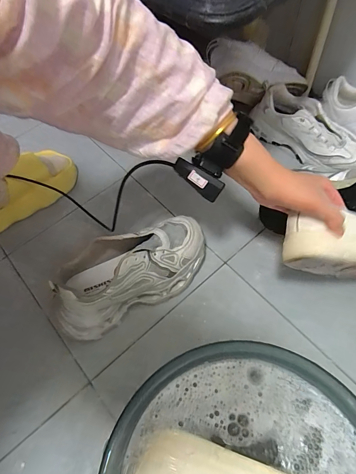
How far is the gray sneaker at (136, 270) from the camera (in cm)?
50.2
